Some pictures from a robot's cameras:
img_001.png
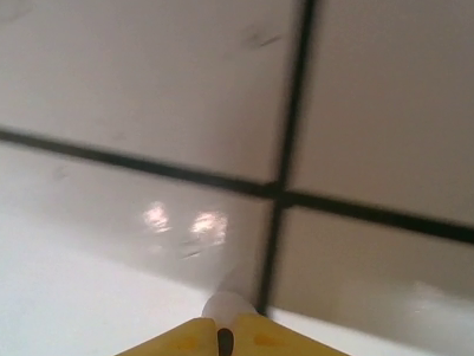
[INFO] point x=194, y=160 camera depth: 10 cm
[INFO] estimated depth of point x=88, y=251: 11 cm
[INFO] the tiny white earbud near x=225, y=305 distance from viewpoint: 10 cm
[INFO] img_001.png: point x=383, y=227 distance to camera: 9 cm
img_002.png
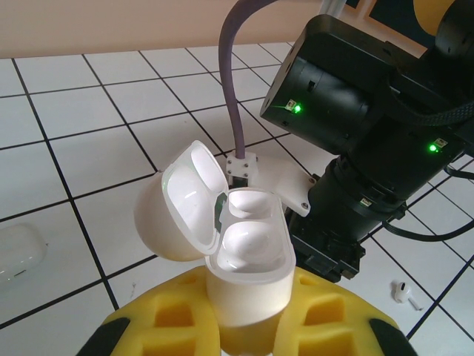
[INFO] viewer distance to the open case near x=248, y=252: 8 cm
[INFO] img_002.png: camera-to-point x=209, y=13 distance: 60 cm
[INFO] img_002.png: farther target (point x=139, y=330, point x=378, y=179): point x=378, y=179
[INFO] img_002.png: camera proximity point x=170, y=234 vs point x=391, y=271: point x=170, y=234
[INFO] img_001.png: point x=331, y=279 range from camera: 10 cm
